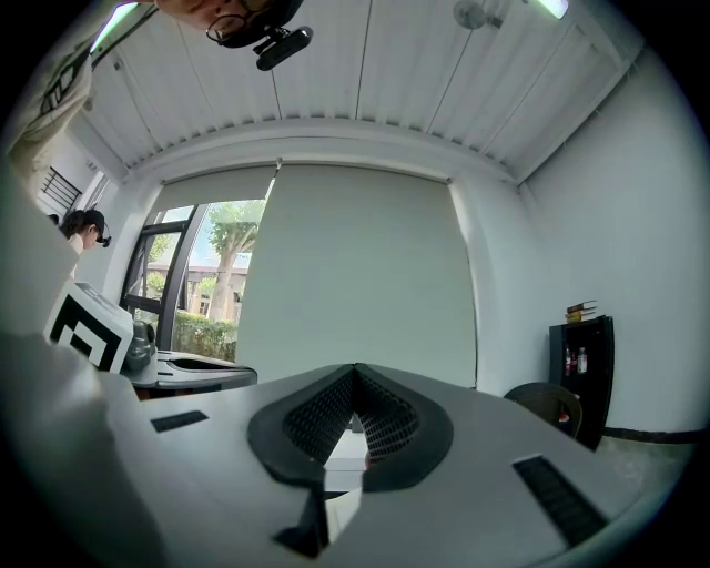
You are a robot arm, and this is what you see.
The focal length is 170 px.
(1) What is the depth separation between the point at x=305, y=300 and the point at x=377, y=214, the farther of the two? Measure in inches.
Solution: Around 8.8 inches deeper.
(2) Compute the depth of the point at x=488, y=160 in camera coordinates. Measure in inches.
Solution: Close to 51.2 inches.
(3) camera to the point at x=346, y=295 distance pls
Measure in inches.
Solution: Somewhere near 42.2 inches.
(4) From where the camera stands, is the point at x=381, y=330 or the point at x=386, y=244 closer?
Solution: Should be the point at x=381, y=330.
